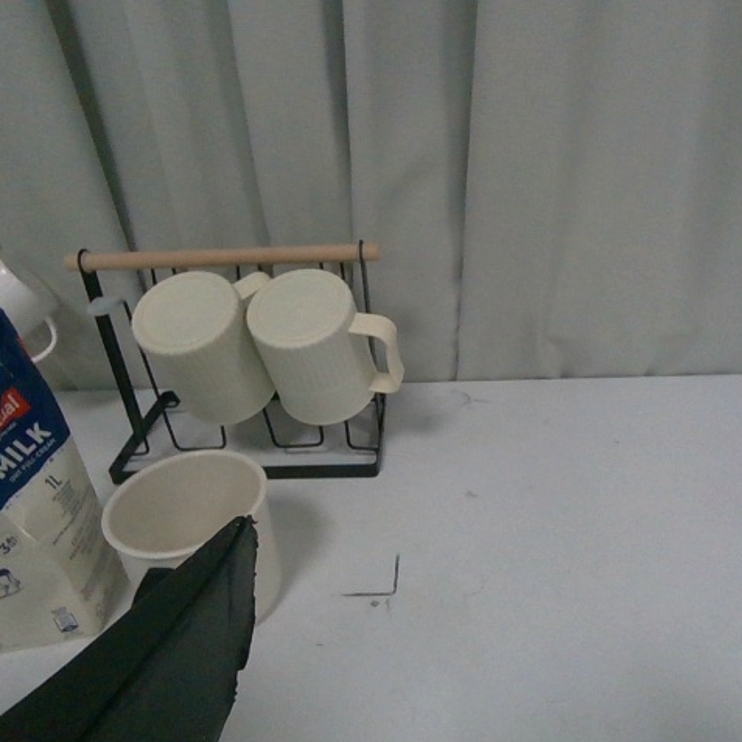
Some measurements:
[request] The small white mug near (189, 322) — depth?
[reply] Maybe 41.8 centimetres.
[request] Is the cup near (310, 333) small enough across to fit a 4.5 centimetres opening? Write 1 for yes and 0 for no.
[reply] 0
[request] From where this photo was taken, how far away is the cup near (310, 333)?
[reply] Roughly 41.2 centimetres.
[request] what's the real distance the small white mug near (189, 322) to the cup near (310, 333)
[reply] It's about 8.4 centimetres.
